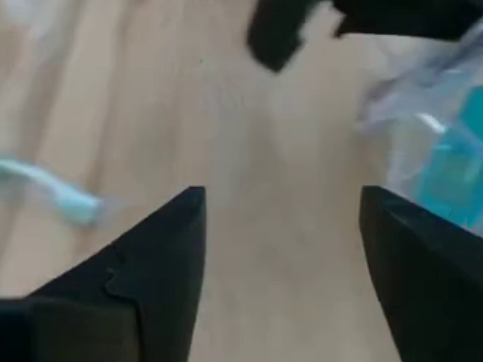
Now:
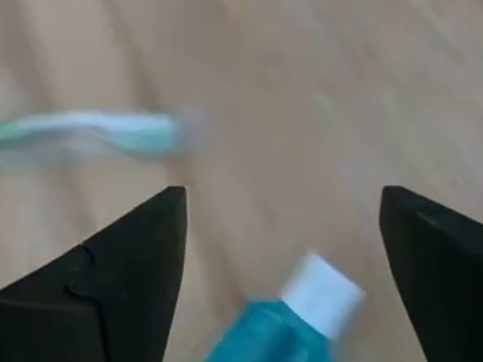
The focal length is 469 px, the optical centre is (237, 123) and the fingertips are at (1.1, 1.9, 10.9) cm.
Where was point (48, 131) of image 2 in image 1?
[18, 174]
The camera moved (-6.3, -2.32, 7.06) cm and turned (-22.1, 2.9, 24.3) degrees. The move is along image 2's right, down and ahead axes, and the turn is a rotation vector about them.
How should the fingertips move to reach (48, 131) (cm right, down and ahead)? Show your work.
Match in image 1: (18, 174)
Lens distortion: small
Corrected for the turn = (18, 174) rotated by (22.1, -2.9, -24.3) degrees = (-7, 89)
Parallax in x = -7 - 48 = -55 px
Pixels from centre = -7 - 237 = -244 px
Depth = (focal length * move right - pixels from centre * move ahead) / parallax = (469 * (-6.3) - (-244) * 7.06) / (-55) = (-2954.7 - (-1722.64)) / (-55) = -1232.06 / (-55) = 22.4 cm
Right of the camera = (x - centre x) * depth / focal length = (48 - 237) * 22.4 / 469 = -9.0 cm
Down from the camera = (y - centre y) * depth / focal length = (131 - 123) * 22.4 / 469 = 0.4 cm
From the fingertips = (right, down, depth) - fingertips = (-9.0, 0.4, 22.4) - (1.1, 1.9, 10.9) = (-10.1, -1.5, 11.5) cm
Between the fingers? no
